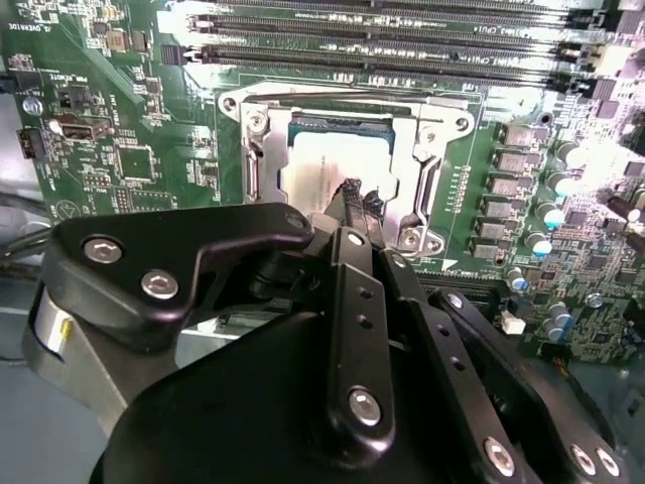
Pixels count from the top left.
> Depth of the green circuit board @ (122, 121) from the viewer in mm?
172 mm
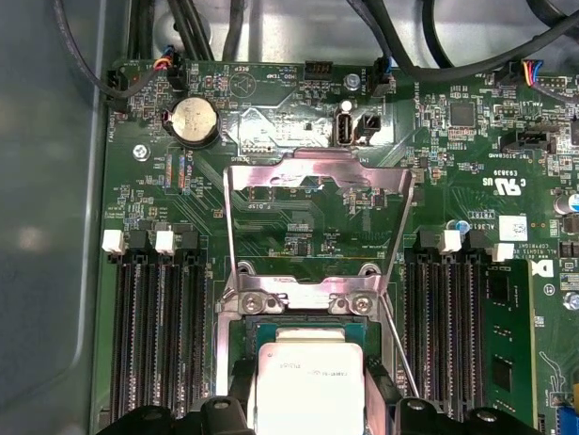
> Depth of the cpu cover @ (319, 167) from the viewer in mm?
166 mm
